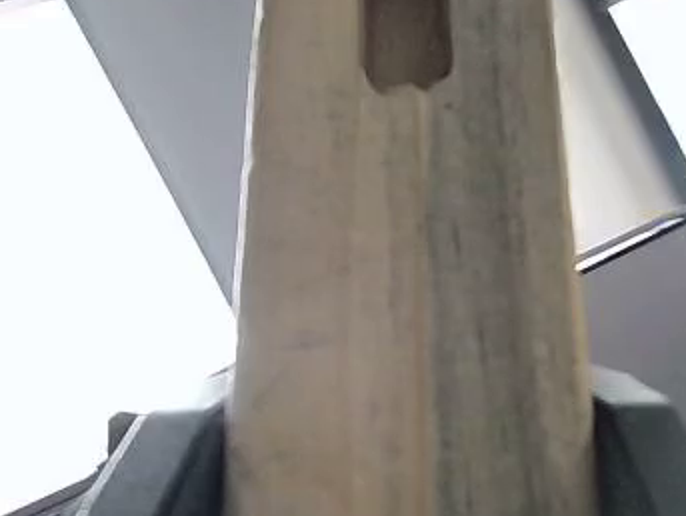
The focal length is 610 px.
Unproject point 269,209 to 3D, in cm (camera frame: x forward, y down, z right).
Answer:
(7.8, -0.6, -0.9)

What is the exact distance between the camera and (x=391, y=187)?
0.076 meters

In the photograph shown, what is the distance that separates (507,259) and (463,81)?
2.5 centimetres

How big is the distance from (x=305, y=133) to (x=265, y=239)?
1.5 centimetres

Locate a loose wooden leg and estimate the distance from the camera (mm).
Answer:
(403, 327), 70 mm

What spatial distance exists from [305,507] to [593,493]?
0.033 metres

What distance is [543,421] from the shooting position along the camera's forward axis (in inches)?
2.68

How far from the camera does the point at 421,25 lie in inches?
3.58

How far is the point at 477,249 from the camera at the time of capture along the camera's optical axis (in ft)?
0.242

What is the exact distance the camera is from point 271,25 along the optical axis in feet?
0.293

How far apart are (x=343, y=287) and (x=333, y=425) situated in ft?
0.053

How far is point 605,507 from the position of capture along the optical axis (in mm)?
64

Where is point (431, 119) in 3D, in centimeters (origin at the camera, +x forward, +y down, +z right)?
(7.9, -1.7, 1.1)

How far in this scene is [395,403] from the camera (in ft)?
0.217

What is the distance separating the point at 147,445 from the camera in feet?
0.233
